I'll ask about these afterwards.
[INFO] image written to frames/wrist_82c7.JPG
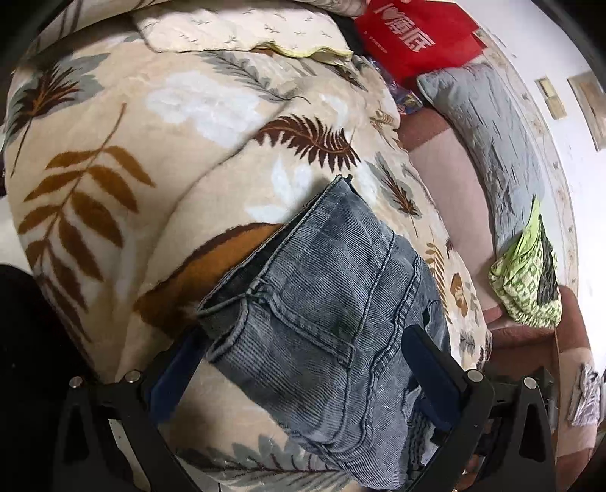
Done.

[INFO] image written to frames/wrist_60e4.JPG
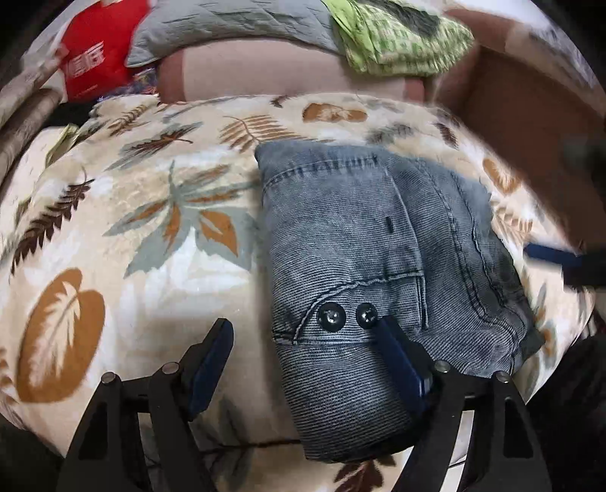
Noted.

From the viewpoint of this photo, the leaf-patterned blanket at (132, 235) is 166 millimeters away.
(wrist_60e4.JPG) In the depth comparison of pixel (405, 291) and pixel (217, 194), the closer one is pixel (405, 291).
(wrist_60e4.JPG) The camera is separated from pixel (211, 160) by 240 millimeters.
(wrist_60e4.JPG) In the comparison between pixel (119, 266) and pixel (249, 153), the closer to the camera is pixel (119, 266).
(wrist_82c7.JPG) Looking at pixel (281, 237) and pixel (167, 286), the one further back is pixel (281, 237).
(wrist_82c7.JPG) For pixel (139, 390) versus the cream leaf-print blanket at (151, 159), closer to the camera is pixel (139, 390).
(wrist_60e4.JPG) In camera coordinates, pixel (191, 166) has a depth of 232 millimeters.
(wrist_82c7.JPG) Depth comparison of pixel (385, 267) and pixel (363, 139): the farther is pixel (363, 139).
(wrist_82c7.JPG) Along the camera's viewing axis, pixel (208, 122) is 137 millimeters out.
